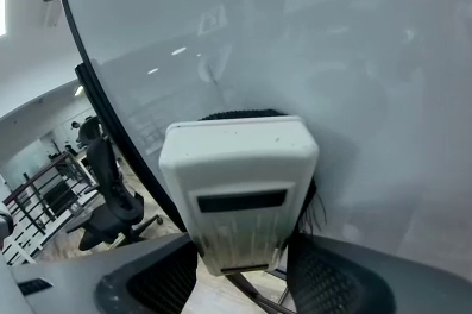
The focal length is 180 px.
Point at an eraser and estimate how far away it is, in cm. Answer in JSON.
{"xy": [239, 188], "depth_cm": 6.8}
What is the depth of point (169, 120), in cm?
14.3
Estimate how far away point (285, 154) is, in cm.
6.2
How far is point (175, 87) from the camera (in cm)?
11.3
